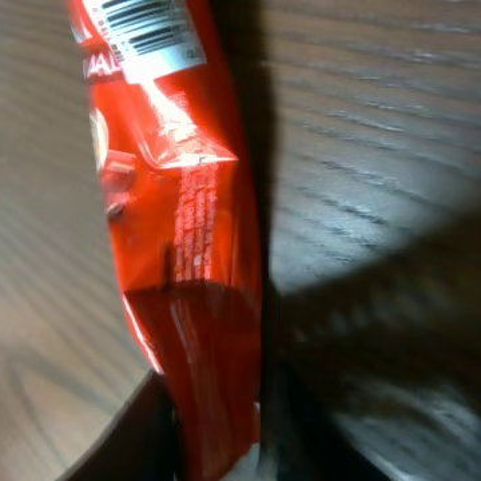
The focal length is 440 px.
In the gripper frame, how far must I translate up or down so I'm aligned with the red pack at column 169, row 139?
A: up by 5.4cm B: down by 5.4cm
A
Figure out the distance from the fingertips to the barcode.
A: 7.6cm B: 11.4cm C: 5.1cm
A
Report the distance the red pack lies ahead of the fingertips along the gripper's heading.
1.1cm
